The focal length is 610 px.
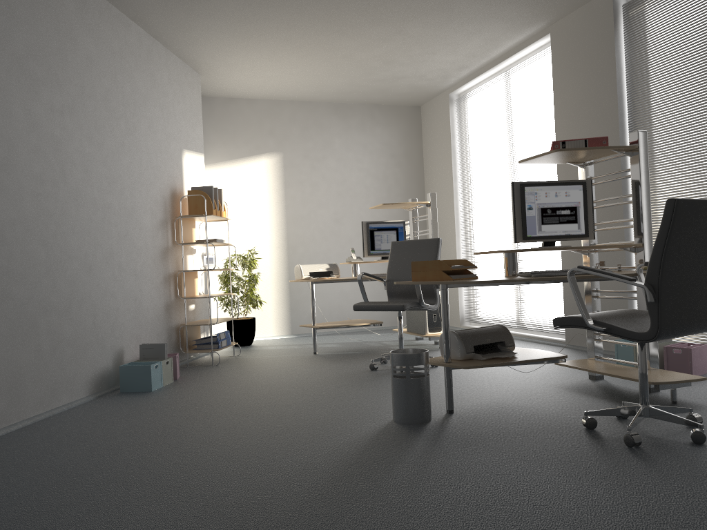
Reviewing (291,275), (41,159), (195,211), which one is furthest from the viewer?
(291,275)

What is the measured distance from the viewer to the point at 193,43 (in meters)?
5.70

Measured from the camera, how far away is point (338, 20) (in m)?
5.33

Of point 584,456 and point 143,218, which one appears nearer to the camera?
point 584,456

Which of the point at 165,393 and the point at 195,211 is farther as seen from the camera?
the point at 195,211

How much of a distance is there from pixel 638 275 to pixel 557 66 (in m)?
3.15

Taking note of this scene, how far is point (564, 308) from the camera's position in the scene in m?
5.68

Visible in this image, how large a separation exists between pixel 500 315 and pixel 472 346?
11.6 feet

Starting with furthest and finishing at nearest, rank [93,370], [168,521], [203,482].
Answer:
[93,370], [203,482], [168,521]

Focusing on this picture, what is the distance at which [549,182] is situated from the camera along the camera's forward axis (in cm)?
379

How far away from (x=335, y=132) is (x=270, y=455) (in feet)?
19.0

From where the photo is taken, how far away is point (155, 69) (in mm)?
5528

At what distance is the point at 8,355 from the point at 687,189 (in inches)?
181

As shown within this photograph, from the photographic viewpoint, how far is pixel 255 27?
212 inches

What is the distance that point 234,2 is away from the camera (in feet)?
16.0

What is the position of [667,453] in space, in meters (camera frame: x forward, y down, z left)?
(2.52, 0.78, -1.29)

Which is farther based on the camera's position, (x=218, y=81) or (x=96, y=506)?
(x=218, y=81)

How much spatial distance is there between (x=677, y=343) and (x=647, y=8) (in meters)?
2.55

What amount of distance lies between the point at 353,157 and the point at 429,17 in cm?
284

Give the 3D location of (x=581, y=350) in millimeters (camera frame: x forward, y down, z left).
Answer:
(5411, 760, -2016)

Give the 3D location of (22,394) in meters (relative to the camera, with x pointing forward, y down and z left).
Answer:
(3.58, 0.76, 1.94)

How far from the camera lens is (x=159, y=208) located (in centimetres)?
549

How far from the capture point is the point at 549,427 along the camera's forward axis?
300 cm
